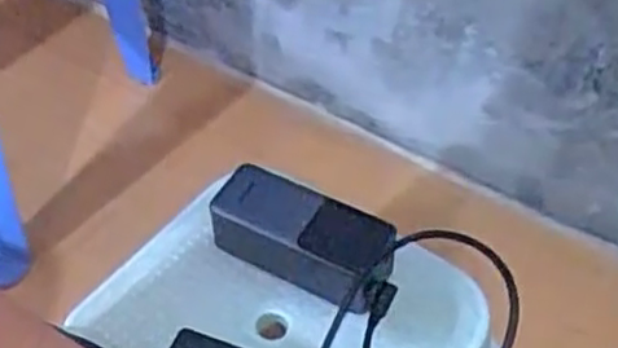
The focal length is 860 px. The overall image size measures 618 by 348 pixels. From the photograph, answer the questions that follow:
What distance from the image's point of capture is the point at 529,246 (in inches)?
39.92

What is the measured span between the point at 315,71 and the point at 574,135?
0.341 m

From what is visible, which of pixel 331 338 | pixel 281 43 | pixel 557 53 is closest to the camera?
pixel 331 338

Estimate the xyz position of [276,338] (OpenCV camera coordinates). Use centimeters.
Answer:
(-2.4, 11.7, 62.0)

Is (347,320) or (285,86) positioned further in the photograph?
(285,86)

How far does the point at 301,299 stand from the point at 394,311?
0.068 meters

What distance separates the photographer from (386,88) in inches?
43.03

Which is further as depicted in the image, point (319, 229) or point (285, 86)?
point (285, 86)

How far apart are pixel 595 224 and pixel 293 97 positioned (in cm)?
42.3

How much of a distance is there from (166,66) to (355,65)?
313 mm

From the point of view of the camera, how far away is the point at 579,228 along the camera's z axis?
3.397 feet

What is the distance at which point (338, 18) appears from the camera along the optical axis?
1.069 m

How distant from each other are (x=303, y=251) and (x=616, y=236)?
0.530m

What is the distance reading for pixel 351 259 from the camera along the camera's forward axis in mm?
617

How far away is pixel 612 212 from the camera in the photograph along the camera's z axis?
1.002 metres

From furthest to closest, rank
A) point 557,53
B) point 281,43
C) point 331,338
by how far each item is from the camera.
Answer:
point 281,43
point 557,53
point 331,338

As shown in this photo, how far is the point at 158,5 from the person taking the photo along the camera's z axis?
127.1 cm

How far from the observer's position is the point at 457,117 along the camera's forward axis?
1.054 m

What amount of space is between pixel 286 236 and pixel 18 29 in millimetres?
1032

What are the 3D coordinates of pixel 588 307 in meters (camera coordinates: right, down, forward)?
(0.305, 0.145, 0.980)

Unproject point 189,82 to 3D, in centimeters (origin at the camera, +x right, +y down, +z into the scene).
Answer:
(-17.2, -13.3, 122.5)

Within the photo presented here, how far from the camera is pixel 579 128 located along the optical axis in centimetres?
96.3

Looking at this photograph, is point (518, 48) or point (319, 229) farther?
point (518, 48)
